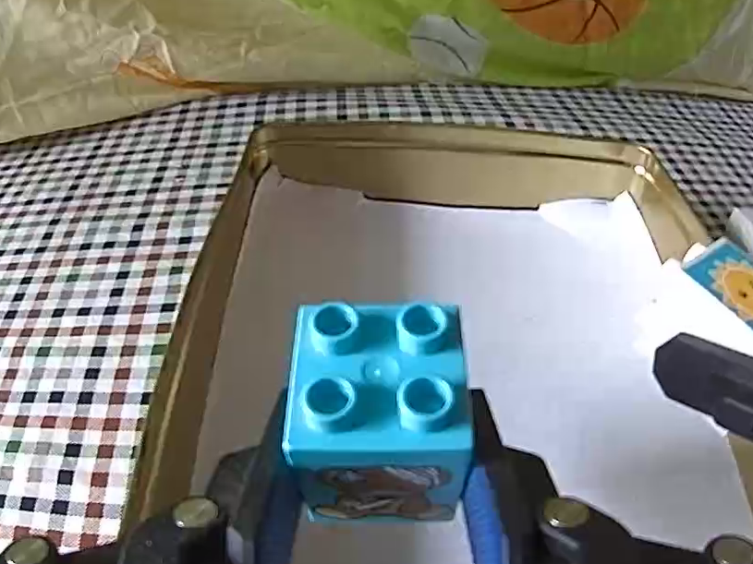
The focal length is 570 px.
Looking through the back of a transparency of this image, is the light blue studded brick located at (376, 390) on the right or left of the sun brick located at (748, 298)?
right

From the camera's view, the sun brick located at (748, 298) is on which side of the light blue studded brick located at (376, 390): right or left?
right

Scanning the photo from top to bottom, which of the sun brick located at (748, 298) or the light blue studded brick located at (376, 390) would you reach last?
the light blue studded brick

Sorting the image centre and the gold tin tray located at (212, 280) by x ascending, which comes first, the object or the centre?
the object

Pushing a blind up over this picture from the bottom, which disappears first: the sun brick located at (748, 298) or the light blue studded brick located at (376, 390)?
the light blue studded brick

